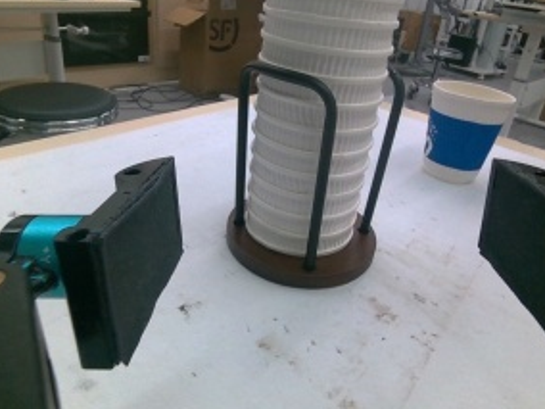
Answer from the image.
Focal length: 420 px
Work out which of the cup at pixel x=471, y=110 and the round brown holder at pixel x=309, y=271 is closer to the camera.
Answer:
round brown holder
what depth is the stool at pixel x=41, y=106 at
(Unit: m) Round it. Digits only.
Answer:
1.06
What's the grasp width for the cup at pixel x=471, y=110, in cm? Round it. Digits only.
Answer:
6
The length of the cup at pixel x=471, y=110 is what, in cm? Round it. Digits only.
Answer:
11
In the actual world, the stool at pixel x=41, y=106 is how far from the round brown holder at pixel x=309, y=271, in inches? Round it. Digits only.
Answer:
42
